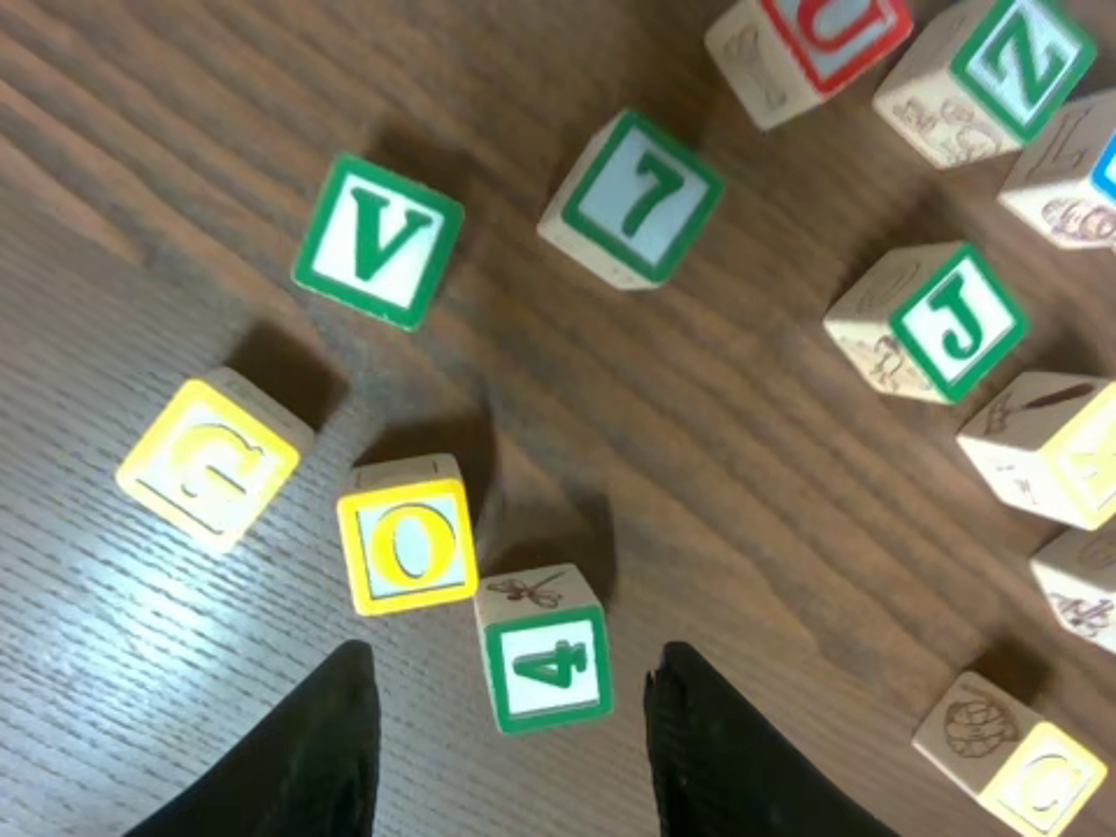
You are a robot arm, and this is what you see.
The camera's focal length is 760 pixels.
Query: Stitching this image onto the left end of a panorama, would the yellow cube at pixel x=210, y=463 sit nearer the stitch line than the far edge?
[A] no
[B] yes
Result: A
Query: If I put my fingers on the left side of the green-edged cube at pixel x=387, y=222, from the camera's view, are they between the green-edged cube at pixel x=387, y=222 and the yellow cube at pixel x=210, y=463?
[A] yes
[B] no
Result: A
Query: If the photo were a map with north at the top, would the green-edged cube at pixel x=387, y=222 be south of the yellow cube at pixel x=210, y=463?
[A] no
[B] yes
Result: A
